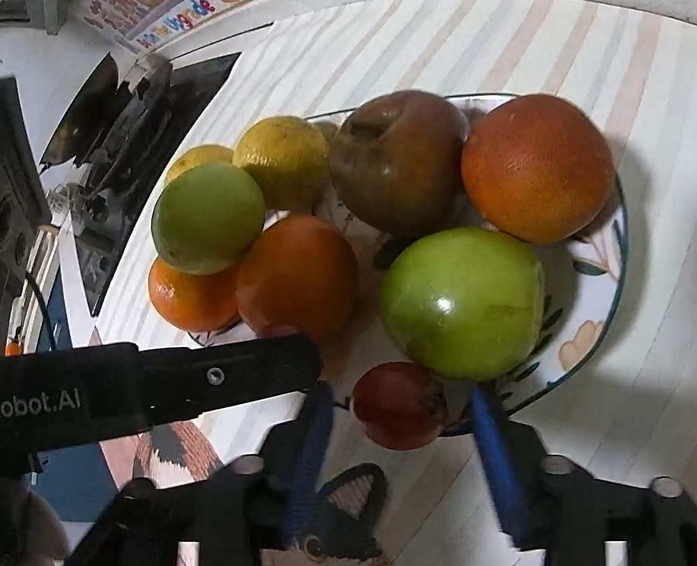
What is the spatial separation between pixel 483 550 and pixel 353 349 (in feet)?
0.360

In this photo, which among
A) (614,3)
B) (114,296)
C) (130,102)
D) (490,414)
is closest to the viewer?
(490,414)

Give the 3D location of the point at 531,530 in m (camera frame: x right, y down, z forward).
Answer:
(0.033, 0.048, 0.056)

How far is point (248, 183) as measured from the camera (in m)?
0.179

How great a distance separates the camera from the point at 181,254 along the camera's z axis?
16.3 cm

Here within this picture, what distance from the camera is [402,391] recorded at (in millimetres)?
114

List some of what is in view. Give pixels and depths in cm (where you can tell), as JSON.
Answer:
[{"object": "green apple", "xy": [465, 303], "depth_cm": 10.9}, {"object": "dark stove", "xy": [135, 120]}, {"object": "white flower-patterned plate", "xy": [596, 269], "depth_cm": 11.7}]

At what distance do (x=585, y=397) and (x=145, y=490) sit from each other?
14.9cm

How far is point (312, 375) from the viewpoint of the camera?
12.6 centimetres

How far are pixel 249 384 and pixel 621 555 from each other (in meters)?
0.153

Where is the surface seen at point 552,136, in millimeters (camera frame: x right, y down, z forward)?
(61, -46, 100)

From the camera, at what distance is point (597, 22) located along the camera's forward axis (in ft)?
0.545

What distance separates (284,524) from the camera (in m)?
0.065

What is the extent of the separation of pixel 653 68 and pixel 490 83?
0.333 feet

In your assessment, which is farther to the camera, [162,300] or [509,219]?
[162,300]

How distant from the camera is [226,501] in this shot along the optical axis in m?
0.065

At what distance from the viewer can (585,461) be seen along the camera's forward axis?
11.5 centimetres

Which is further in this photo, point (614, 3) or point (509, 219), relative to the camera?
point (614, 3)
